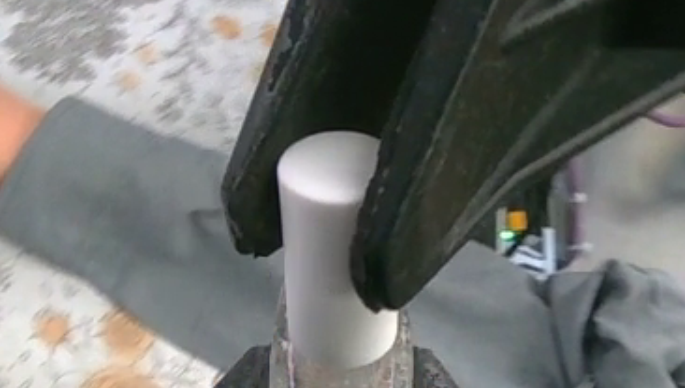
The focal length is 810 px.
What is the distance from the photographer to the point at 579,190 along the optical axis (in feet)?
1.994

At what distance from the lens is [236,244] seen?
107mm

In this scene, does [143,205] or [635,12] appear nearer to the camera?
[635,12]

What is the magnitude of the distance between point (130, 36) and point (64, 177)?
6.32 inches

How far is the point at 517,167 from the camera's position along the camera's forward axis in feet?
0.381

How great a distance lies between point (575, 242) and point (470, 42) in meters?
0.508

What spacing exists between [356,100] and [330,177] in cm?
1.7

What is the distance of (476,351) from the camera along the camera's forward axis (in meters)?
0.436

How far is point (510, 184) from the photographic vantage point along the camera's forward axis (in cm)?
11.5

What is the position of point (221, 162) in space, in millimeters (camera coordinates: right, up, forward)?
(-66, 16, 442)

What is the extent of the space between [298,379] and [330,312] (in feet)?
0.049

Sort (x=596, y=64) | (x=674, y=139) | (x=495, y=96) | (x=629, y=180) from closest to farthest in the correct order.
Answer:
(x=495, y=96)
(x=596, y=64)
(x=629, y=180)
(x=674, y=139)

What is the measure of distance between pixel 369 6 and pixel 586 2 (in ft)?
0.093

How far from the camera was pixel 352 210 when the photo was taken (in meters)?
0.097

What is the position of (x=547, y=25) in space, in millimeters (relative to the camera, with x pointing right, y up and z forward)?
(26, 21, 104)

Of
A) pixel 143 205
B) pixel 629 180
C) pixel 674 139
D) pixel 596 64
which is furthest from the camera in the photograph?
pixel 674 139

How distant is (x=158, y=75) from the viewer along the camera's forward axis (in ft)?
1.754

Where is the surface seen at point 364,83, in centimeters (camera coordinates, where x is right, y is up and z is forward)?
(0.3, 1.5, 11.1)

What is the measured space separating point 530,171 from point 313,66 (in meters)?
0.037

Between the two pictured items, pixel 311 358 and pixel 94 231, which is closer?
pixel 311 358

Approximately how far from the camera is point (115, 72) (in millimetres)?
525

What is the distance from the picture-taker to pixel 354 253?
0.322ft

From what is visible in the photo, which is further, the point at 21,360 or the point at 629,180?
the point at 629,180
